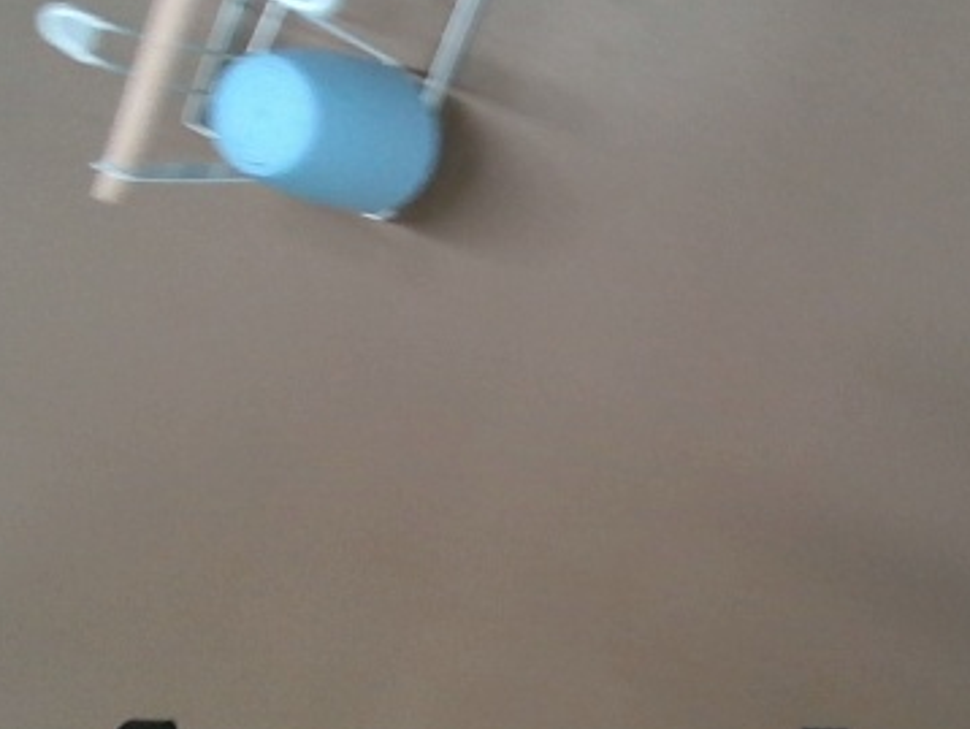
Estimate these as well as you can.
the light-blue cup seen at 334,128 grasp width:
0.07 metres.
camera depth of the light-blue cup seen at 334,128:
0.46 metres.
